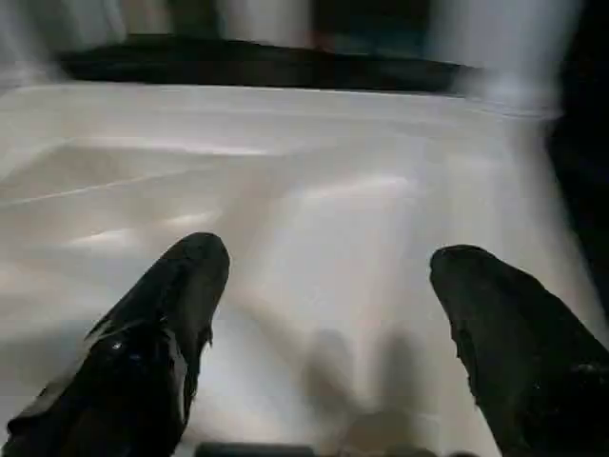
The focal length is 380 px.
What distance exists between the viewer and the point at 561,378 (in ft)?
0.202

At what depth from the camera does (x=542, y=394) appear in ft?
0.209

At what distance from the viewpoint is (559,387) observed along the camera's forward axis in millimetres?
62

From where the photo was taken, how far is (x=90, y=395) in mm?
49

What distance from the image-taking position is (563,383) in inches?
2.41

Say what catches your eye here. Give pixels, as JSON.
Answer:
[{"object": "ribbed underside", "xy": [324, 190]}]

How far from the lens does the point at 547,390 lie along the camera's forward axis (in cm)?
6.3

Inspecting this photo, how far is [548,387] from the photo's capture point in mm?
63
